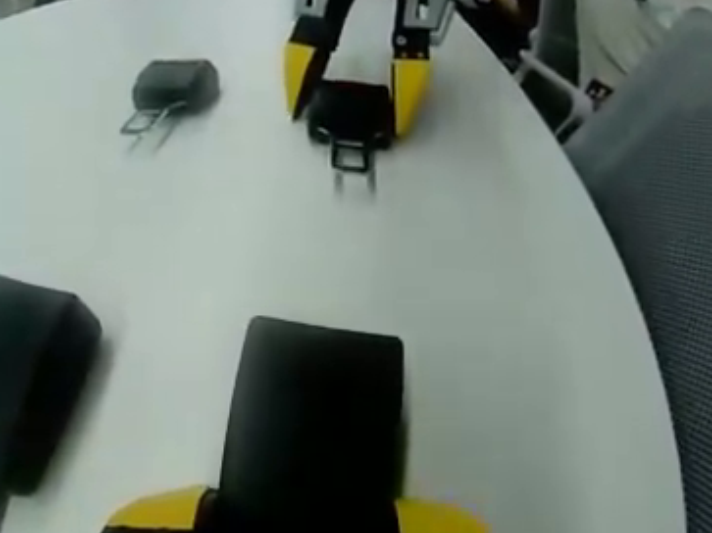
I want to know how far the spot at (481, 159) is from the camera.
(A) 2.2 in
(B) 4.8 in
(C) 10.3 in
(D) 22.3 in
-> C
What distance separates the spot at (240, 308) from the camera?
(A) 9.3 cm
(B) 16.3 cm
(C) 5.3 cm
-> B
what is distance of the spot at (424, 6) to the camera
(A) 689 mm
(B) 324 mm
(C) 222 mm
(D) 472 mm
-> C
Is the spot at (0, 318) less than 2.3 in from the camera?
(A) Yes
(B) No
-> B
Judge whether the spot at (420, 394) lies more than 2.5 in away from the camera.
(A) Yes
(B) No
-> A
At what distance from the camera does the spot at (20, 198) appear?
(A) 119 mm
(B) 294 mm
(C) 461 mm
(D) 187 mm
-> D
